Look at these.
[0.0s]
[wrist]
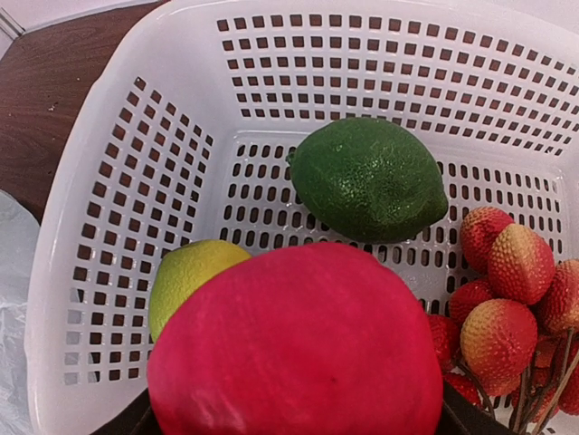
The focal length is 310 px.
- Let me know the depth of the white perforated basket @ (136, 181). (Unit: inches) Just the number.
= 5.8
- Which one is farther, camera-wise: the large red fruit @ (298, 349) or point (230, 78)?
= point (230, 78)
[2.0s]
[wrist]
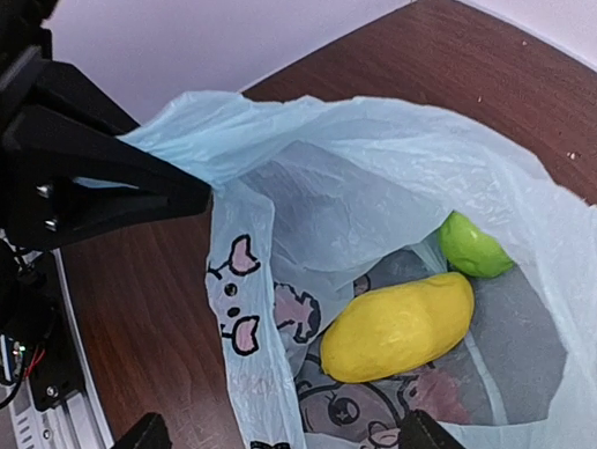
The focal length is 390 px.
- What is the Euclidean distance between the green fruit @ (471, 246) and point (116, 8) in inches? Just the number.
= 17.8
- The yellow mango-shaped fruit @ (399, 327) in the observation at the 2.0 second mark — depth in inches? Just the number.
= 9.5
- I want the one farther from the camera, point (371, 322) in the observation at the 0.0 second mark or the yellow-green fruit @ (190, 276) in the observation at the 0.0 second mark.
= yellow-green fruit @ (190, 276) in the observation at the 0.0 second mark
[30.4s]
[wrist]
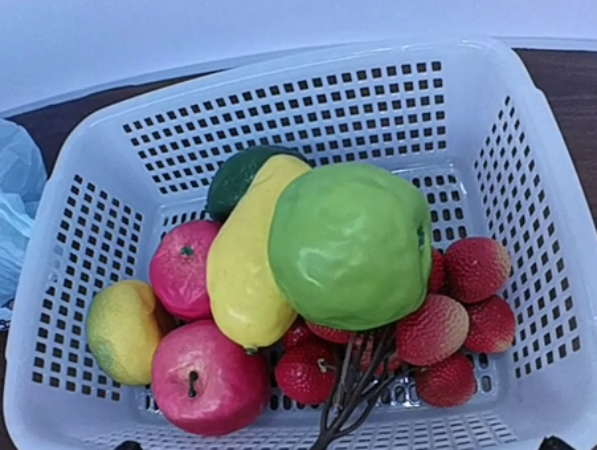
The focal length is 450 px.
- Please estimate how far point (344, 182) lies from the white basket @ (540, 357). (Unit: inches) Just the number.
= 5.8
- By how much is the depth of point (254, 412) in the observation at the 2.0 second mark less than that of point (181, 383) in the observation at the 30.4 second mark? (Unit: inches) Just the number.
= 3.7
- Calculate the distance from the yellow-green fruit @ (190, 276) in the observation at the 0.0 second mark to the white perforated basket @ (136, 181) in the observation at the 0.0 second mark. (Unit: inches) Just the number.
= 2.5
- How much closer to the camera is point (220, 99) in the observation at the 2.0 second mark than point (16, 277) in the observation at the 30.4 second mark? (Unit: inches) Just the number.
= 9.2
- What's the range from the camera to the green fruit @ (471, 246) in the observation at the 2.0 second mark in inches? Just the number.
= 10.0
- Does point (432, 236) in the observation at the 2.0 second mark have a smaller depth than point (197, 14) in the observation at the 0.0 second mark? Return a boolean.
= False
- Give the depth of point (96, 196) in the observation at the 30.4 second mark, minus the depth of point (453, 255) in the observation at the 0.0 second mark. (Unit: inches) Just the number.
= 6.3
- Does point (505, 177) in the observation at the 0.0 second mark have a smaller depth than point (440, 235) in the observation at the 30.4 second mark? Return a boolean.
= True
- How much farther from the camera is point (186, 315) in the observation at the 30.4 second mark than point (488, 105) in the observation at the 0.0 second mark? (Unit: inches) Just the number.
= 4.7
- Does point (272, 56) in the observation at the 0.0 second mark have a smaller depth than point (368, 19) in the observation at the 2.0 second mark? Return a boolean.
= True
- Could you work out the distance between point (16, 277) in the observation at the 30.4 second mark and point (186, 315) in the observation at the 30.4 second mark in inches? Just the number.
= 8.5
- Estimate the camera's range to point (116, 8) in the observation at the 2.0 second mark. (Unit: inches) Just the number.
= 15.2
